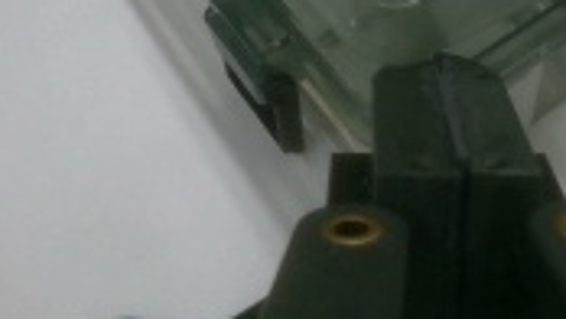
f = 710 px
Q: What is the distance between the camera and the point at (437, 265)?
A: 0.079 m
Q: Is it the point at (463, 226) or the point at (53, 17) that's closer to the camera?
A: the point at (463, 226)
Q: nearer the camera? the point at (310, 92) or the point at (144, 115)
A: the point at (310, 92)
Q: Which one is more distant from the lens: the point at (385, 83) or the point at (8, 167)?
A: the point at (8, 167)
